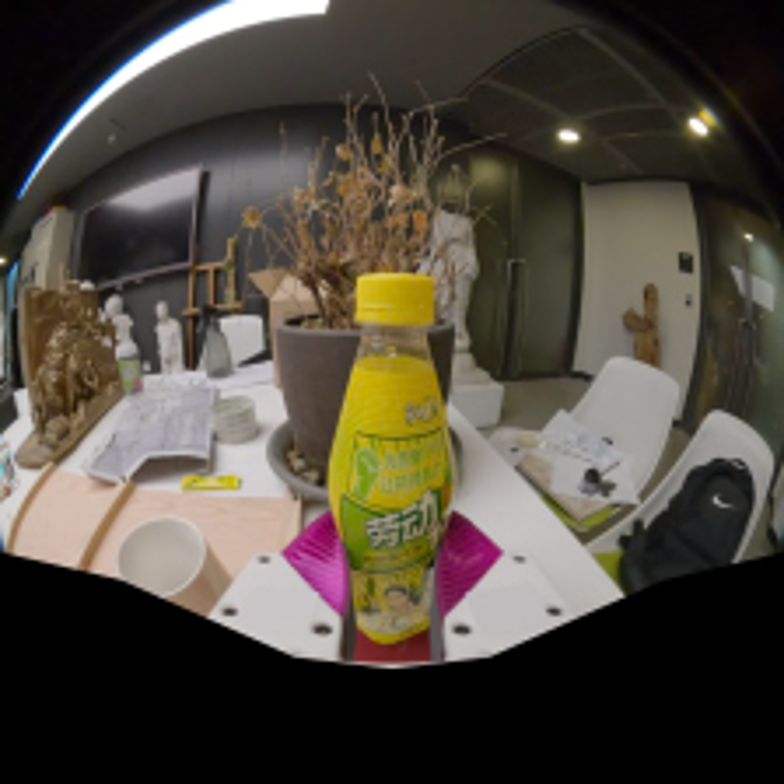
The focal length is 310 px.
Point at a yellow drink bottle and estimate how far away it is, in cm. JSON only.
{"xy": [390, 460], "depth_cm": 9.8}
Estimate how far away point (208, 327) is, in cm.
72.2
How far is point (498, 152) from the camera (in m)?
2.320
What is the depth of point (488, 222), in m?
2.592
